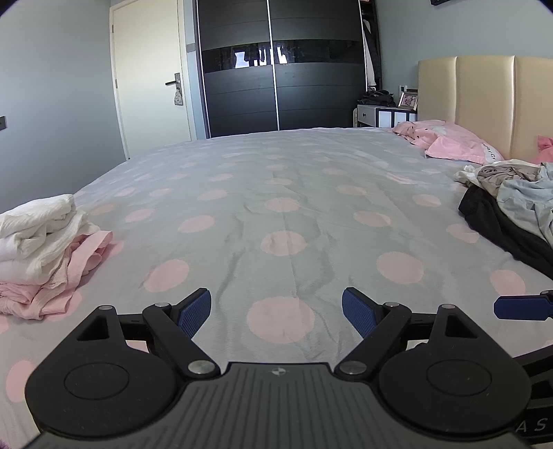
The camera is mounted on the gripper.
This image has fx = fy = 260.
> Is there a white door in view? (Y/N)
Y
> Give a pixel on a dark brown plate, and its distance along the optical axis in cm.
not visible
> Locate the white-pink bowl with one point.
white-pink bowl not found
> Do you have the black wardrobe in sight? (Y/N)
Y
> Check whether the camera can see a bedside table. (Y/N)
Y
